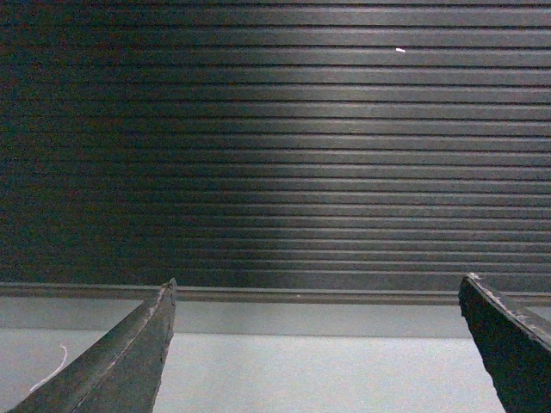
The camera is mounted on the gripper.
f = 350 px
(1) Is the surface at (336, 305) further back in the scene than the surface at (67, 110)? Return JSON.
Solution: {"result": true}
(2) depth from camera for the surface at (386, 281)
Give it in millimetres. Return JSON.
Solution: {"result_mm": 609}
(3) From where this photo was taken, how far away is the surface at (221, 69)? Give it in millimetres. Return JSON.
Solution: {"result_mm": 448}
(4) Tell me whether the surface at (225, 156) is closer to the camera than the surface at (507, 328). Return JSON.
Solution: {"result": false}
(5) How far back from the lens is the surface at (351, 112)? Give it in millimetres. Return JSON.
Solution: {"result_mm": 468}
